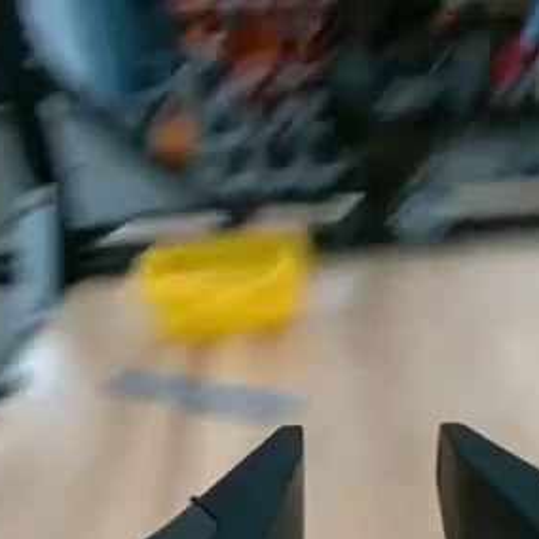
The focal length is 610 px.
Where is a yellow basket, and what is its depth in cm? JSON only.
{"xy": [221, 283], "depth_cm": 55.3}
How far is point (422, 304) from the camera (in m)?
0.563
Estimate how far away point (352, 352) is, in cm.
50.4
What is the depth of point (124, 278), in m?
0.689
